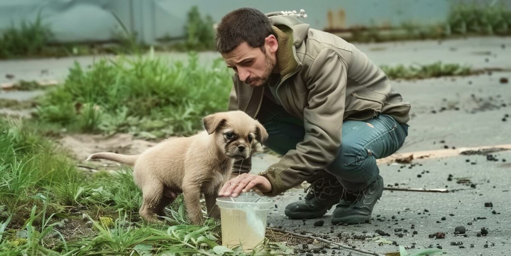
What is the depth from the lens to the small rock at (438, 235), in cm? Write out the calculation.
Edges: (428, 235), (445, 235)
Physical size across the line of sight: about 10.3 cm
Size in pixels = 445 - 428 = 17 px
Focal length: about 720 px
Depth = focal length * physical size / size in pixels = 720 * 10.3 / 17 = 436.2 cm
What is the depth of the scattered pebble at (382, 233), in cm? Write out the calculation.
Edges: (375, 229), (389, 236)
Physical size across the line of sight: about 9.1 cm
Size in pixels = sqrt((389 - 375)^2 + (236 - 229)^2) = 16 px
Depth = focal length * physical size / size in pixels = 720 * 9.1 / 16 = 409.5 cm
